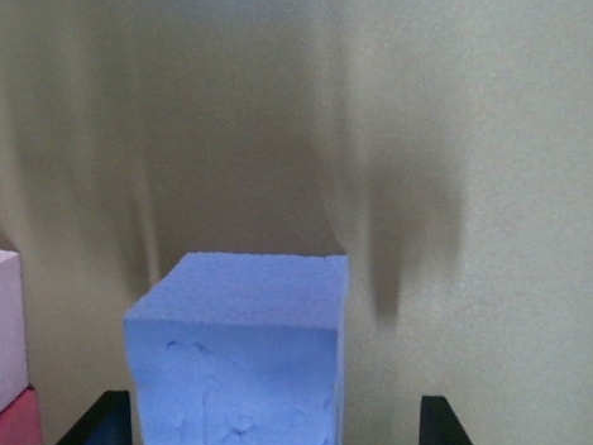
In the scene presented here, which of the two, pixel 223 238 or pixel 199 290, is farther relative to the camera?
pixel 223 238

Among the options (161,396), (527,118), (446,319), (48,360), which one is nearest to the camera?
(161,396)

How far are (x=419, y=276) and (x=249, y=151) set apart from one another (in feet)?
0.249

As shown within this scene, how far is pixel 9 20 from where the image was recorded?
0.558 feet

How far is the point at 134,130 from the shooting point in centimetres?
17.5

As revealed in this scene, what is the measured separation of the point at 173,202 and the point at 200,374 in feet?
0.238

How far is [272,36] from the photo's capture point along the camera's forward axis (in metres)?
0.162

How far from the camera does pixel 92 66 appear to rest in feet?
0.561

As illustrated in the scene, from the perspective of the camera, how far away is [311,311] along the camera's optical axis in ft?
0.440

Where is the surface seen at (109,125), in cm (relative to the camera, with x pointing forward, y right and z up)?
(17.6, -6.6, 3.4)

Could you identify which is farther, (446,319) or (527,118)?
(446,319)

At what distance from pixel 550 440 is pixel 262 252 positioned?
13.7cm

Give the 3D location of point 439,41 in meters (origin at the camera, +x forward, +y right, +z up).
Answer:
(0.157, 0.046, 0.058)

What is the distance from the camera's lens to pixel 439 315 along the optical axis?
18.1cm

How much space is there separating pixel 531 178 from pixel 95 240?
16.0 cm

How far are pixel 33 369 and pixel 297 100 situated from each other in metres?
0.158

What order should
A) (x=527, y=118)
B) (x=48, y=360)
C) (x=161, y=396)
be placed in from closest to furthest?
1. (x=161, y=396)
2. (x=527, y=118)
3. (x=48, y=360)

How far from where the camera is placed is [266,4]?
0.524ft

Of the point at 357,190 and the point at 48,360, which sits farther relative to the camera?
the point at 48,360

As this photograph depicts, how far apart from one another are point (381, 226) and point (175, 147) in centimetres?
7.8

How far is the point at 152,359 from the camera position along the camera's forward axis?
0.423 feet

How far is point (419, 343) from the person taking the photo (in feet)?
0.606

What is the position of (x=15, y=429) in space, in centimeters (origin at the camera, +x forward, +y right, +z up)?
(19.8, -11.4, -8.4)
